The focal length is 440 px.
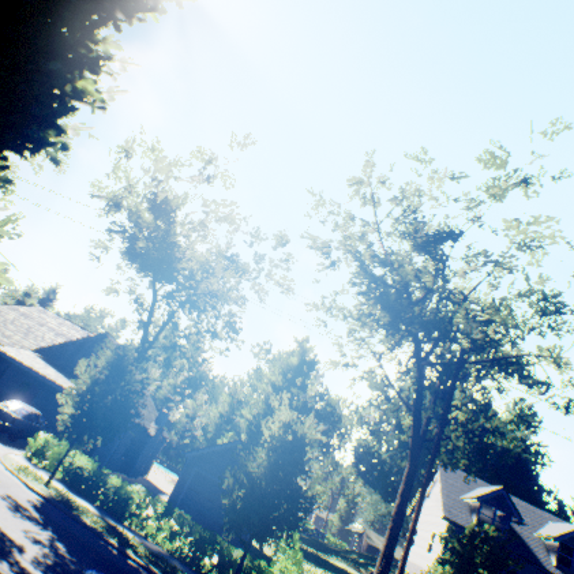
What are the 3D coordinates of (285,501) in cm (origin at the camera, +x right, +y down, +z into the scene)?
(-17, 795, 1732)

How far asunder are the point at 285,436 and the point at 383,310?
915 centimetres

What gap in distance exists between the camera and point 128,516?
1888 cm

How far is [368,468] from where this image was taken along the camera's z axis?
7893 cm

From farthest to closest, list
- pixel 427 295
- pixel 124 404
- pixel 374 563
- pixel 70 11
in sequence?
pixel 374 563 → pixel 427 295 → pixel 124 404 → pixel 70 11

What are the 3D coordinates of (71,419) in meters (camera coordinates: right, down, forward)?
(-8.77, 5.27, 17.41)

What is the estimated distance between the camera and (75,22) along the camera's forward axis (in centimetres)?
630

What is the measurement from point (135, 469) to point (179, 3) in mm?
33301

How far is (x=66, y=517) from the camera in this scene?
50.8ft

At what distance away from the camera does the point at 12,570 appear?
9758mm

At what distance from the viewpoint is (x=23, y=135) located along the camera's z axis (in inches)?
225

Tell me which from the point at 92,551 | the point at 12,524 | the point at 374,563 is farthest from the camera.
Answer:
the point at 374,563

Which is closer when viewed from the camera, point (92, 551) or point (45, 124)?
point (45, 124)

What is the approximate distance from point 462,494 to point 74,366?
30567 millimetres

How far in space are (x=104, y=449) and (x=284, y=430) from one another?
17560 mm

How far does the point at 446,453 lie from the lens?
73596mm

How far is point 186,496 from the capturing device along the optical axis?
28.4 m

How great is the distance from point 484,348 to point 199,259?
1339 cm

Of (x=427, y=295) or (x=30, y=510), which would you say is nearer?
(x=30, y=510)

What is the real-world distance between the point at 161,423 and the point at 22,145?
105 feet

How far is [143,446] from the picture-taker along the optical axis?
33388mm

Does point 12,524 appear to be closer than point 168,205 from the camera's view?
Yes

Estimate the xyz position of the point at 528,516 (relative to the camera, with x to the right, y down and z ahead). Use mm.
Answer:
(17695, 16795, 36255)
